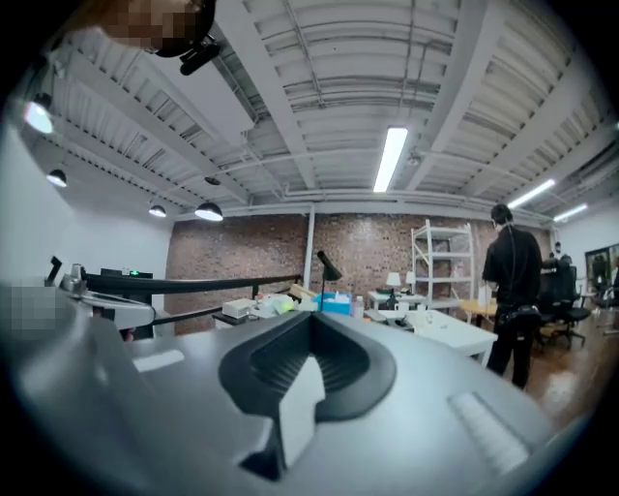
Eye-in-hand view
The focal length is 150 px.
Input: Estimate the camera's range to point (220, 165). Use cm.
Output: 246.0cm
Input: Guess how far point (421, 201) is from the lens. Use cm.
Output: 256.2cm
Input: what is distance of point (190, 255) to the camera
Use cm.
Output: 389.6cm
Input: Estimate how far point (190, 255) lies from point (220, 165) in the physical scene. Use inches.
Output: 126.7in
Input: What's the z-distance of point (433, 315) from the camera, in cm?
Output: 95.6cm
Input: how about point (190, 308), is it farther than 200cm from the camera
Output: Yep
